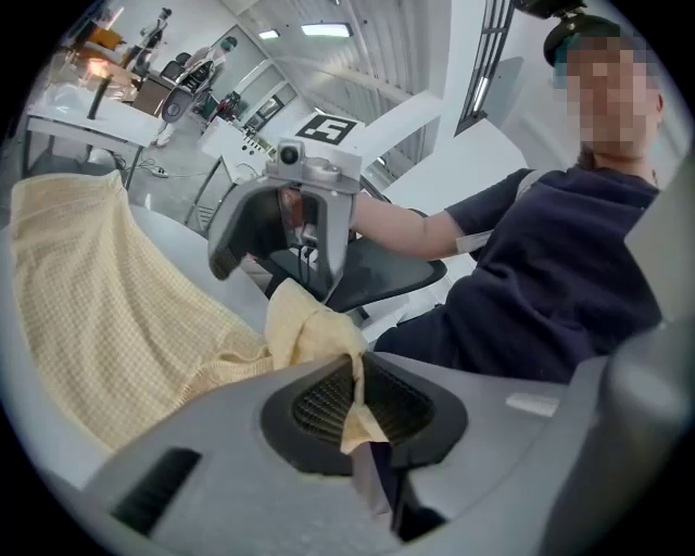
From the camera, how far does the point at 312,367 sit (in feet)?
0.28

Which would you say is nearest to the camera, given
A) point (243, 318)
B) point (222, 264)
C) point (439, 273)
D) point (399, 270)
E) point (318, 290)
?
point (222, 264)

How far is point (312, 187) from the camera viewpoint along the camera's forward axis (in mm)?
143

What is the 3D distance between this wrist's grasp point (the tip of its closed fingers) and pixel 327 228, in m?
0.09

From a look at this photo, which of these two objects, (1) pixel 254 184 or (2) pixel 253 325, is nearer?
(1) pixel 254 184

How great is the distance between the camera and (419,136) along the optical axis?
1956mm

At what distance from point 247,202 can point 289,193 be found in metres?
0.05

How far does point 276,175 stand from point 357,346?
0.17 meters

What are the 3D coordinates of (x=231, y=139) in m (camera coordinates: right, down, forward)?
(-2.267, -2.514, 2.123)

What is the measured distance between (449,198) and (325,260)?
97.83 inches

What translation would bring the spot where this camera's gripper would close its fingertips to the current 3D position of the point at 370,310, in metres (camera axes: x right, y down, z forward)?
(0.241, 0.464, 2.201)

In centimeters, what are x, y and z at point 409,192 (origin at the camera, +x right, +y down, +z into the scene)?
(79.1, -114.1, 210.6)

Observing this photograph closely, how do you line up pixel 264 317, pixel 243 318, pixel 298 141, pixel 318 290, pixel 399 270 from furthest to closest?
pixel 399 270
pixel 318 290
pixel 264 317
pixel 243 318
pixel 298 141

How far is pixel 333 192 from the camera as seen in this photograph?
0.472ft

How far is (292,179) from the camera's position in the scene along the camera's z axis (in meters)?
0.14

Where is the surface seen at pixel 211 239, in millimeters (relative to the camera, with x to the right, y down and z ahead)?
(-105, -26, 98)

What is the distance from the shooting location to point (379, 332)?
5.647 feet

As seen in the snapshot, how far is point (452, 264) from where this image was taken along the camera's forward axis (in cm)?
182.4

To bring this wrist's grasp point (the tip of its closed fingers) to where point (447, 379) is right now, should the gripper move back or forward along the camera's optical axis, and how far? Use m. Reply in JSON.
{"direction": "back", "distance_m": 0.049}

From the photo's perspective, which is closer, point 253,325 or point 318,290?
point 253,325

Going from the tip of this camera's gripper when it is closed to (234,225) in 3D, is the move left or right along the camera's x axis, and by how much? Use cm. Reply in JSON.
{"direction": "left", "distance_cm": 10.0}

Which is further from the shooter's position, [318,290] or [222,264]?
[318,290]

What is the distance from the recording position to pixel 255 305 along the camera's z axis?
263mm

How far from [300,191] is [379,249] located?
0.62 metres

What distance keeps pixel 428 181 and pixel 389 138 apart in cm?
101.7

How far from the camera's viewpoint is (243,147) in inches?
94.17

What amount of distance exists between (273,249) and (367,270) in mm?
518
